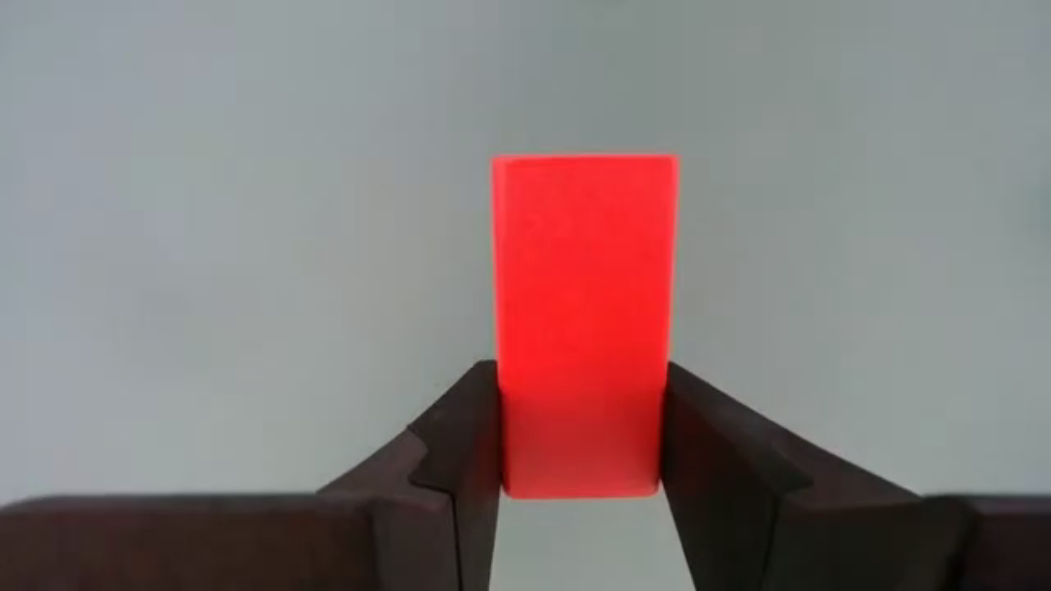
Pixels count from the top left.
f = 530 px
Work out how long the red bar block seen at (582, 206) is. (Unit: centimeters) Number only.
6.2
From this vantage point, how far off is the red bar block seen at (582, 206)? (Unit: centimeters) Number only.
9.0
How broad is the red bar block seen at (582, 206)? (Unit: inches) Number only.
1.2
